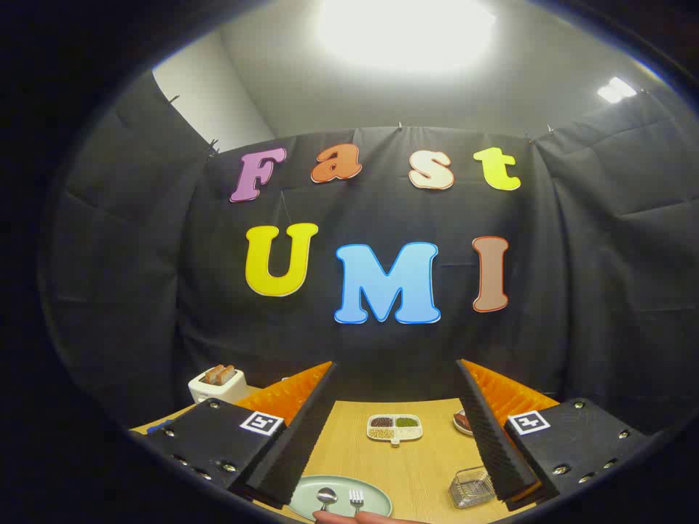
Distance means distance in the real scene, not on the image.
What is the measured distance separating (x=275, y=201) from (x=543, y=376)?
1.222 metres

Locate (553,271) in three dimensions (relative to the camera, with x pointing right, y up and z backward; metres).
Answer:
(0.661, -0.030, -0.573)

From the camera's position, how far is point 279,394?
0.344 ft

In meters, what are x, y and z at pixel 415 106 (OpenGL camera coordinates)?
(0.424, 1.422, -1.454)

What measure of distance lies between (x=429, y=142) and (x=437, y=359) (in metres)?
0.886

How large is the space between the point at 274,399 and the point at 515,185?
3.109 ft

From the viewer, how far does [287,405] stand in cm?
9.4

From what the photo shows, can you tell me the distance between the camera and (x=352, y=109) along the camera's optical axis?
160.4cm

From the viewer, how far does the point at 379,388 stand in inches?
27.03

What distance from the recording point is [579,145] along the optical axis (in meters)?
0.466

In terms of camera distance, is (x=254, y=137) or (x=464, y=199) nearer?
(x=464, y=199)

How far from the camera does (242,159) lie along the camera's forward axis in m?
0.893

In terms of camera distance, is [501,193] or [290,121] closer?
[501,193]

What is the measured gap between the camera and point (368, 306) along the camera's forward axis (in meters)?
0.721

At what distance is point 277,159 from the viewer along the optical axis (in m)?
0.858

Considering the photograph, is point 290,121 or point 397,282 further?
point 290,121

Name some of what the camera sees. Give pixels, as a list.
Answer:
- wire cutlery holder (472, 487)
- plate (308, 501)

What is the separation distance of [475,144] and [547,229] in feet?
1.522
